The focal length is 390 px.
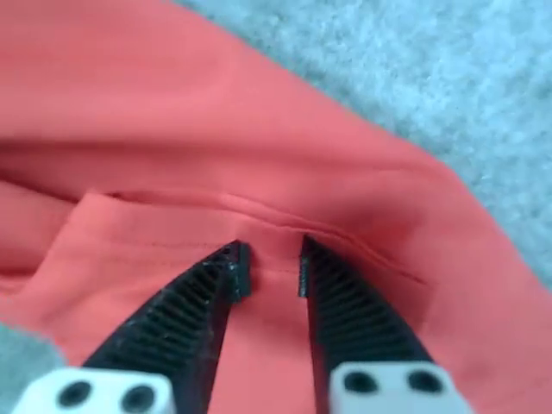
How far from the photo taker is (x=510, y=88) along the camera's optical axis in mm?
100

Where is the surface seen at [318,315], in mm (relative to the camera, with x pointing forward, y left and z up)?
(97, -12, -28)

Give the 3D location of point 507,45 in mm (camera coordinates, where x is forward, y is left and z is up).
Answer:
(95, -58, 38)

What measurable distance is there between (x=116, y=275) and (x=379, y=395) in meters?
0.093

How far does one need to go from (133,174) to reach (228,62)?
0.046 meters

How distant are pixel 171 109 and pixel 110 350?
58 millimetres

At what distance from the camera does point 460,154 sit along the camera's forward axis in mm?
109

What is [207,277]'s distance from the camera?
109mm

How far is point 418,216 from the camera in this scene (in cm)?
10.9

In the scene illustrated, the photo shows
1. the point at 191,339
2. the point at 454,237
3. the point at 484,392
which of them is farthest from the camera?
the point at 484,392

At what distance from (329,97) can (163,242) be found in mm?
69

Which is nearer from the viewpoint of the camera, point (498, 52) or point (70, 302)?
point (498, 52)

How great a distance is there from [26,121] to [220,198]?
0.056 metres

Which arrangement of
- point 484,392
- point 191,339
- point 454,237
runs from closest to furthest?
point 191,339 → point 454,237 → point 484,392

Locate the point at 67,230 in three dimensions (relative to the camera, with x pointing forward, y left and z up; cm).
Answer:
(12.4, 6.4, -0.9)

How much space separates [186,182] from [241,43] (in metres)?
0.043

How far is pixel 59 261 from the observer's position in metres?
0.129

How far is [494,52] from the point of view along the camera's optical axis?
0.096 m

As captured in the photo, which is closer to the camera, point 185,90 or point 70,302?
point 185,90

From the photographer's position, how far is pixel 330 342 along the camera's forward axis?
8.8 cm

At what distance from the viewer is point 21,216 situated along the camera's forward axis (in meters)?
0.124

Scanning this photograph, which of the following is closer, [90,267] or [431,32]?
[431,32]

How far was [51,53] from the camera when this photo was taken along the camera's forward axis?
0.099 metres
